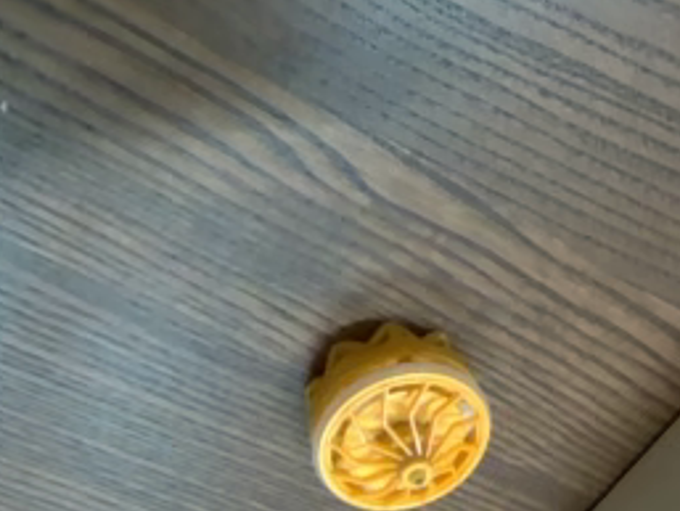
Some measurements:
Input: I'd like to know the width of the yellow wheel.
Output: 5.2 cm
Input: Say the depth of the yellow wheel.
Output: 23.8 cm
